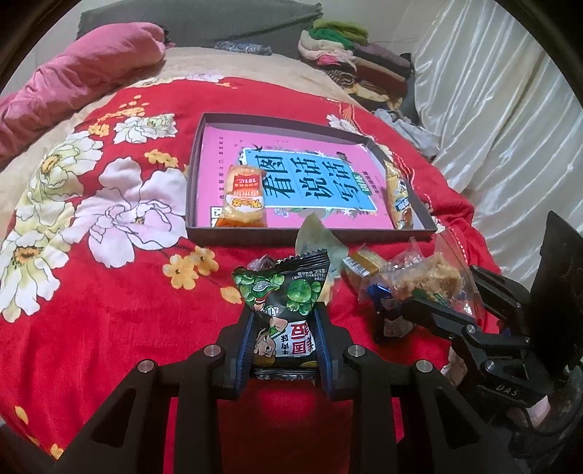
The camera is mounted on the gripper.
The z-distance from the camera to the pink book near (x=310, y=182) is 27.3 centimetres.
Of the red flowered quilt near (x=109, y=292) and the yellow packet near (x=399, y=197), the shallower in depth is the red flowered quilt.
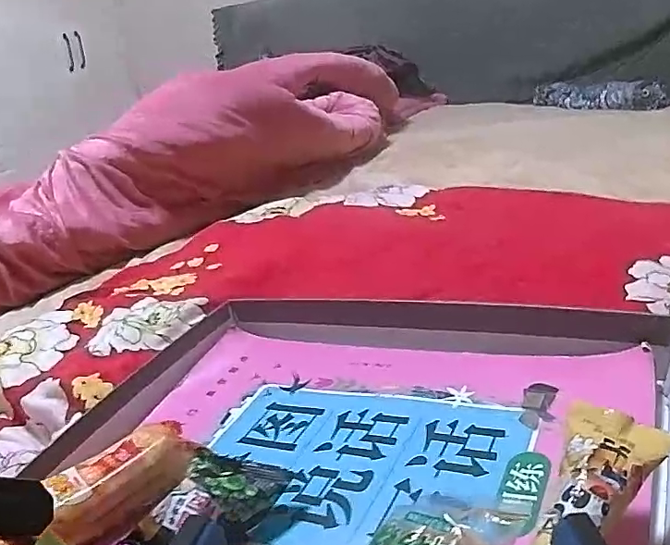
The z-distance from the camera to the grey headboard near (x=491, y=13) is 187.1 centimetres.
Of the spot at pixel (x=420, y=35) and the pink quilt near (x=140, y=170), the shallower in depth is the pink quilt near (x=140, y=170).
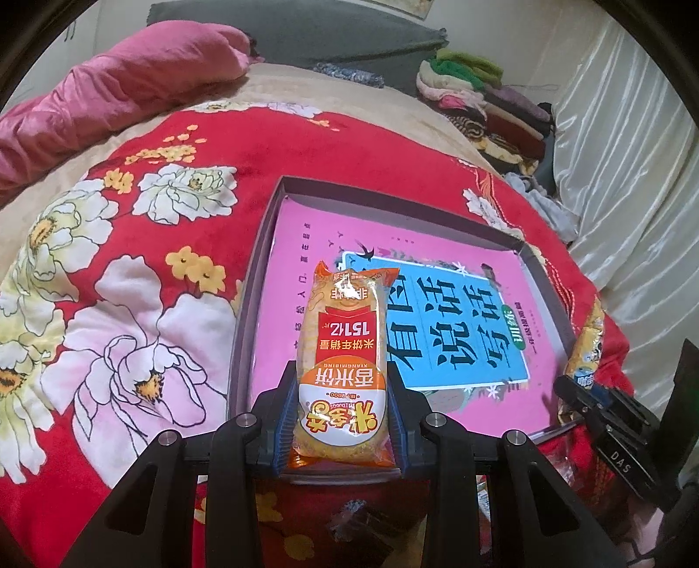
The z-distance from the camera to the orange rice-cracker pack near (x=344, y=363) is 10.3 centimetres.
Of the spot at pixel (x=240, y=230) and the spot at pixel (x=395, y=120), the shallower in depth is the spot at pixel (x=240, y=230).
